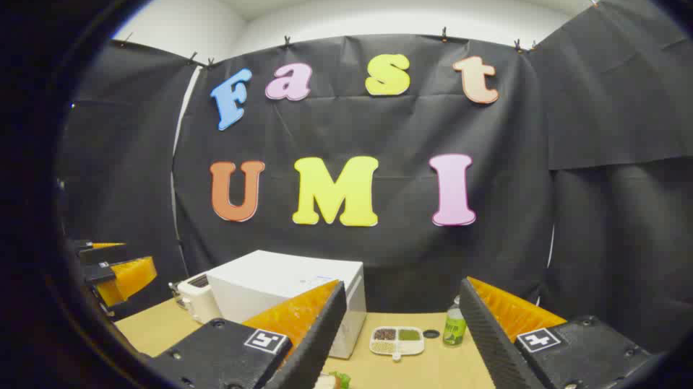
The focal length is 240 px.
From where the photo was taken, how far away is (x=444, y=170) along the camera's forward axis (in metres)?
0.818

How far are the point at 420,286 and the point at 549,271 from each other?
58.3cm

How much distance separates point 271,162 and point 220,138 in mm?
331

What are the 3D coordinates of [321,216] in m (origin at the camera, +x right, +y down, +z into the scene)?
(-0.102, 0.100, 0.948)

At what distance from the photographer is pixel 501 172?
2.500 feet

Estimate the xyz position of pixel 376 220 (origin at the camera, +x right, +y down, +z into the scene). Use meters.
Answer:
(0.113, 0.115, 0.890)

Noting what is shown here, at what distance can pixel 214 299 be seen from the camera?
57.1 cm

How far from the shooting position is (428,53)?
0.862 m

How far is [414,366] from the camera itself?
0.422 meters

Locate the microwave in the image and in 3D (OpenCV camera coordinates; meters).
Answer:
(277,285), at (-0.187, 0.257, 0.533)

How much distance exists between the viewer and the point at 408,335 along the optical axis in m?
0.568

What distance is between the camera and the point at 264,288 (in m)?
0.514

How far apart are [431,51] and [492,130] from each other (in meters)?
0.539

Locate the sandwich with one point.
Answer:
(328, 387)

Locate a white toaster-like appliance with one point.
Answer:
(196, 296)

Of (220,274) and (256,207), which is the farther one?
(256,207)

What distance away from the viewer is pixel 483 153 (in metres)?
0.773

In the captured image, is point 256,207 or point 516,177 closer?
point 516,177

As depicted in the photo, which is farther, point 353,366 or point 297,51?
point 297,51

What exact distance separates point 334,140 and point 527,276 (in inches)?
42.01
